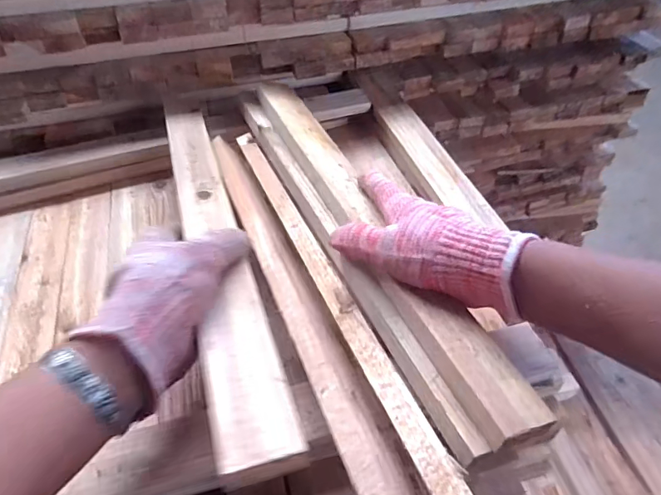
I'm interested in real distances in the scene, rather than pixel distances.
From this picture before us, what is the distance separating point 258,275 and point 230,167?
0.168 m

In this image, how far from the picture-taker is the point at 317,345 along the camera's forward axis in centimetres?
31.5

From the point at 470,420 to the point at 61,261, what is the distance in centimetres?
40.9

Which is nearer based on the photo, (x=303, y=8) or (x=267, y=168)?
(x=267, y=168)

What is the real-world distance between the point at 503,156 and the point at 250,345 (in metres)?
0.674

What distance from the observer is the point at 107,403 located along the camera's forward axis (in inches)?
9.95

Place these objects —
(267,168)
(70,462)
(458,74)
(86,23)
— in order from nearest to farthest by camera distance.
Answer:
(70,462) < (267,168) < (86,23) < (458,74)

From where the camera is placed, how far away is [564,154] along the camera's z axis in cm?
85.7

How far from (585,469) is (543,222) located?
0.462m

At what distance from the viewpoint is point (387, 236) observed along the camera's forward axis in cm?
34.8

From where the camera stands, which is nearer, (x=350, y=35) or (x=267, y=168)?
(x=267, y=168)

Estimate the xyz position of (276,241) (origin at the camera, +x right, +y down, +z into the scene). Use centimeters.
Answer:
(-4.5, -0.5, 40.6)

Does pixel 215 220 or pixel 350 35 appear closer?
pixel 215 220

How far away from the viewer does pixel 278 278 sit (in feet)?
1.215

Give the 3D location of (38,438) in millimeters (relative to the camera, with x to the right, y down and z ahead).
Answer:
(-142, 93, 235)

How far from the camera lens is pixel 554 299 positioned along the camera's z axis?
0.294 metres

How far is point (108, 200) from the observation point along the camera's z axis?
21.63 inches

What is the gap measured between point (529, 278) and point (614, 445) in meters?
0.595

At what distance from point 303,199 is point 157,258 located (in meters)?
0.184

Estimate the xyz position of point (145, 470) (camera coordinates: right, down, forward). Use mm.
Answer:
(-114, 137, 297)

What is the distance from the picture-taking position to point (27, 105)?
588mm

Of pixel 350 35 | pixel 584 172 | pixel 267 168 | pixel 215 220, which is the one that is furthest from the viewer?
pixel 584 172

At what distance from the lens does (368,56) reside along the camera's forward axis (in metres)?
0.661
